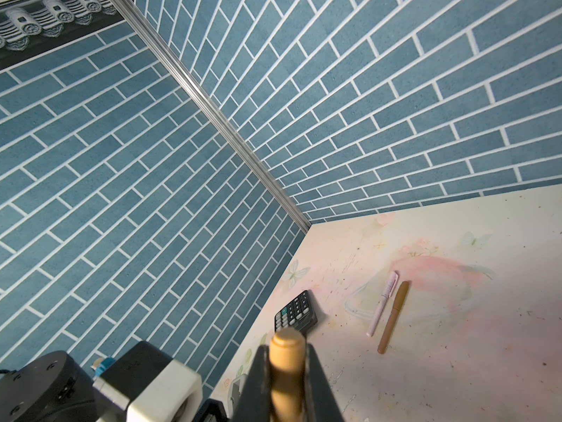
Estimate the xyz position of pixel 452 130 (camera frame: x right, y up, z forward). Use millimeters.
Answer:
(327, 142, 456)

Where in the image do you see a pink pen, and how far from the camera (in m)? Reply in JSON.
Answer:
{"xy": [383, 303], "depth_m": 0.467}

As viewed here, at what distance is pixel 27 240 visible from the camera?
20.27 inches

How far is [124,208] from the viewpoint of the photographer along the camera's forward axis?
0.625 meters

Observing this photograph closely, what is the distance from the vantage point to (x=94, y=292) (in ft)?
1.855

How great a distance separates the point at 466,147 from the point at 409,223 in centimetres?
19.2

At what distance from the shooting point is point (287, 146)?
2.410 feet

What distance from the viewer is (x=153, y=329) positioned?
24.45 inches

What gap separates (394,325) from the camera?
0.427m

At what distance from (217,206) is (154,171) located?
20.1cm

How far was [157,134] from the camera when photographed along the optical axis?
2.295 feet

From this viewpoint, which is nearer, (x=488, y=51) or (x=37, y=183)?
(x=488, y=51)

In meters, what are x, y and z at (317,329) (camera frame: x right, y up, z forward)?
(0.084, -0.258, 0.540)

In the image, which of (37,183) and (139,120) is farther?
(139,120)

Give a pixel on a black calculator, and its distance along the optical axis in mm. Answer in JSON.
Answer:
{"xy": [295, 315], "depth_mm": 588}

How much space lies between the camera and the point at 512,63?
355 mm

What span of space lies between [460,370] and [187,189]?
72.2cm

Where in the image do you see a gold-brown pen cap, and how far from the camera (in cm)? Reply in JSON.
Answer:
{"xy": [286, 350], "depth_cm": 7.7}

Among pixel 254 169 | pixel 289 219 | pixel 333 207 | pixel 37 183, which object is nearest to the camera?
pixel 37 183

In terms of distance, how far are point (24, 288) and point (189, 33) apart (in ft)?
2.245
